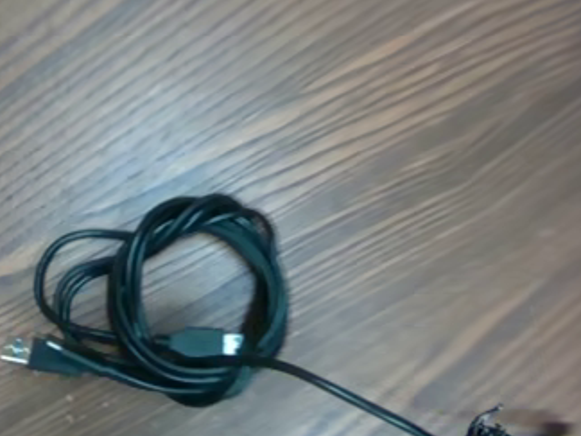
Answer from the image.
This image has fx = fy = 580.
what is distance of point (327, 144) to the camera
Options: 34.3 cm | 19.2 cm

34.3 cm

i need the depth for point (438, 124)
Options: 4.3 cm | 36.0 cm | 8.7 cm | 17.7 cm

36.0 cm

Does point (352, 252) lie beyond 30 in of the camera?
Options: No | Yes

No

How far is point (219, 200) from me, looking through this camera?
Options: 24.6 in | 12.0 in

12.0 in

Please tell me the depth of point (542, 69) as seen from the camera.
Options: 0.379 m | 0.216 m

0.379 m

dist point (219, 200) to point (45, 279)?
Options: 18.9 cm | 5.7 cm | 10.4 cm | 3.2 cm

10.4 cm

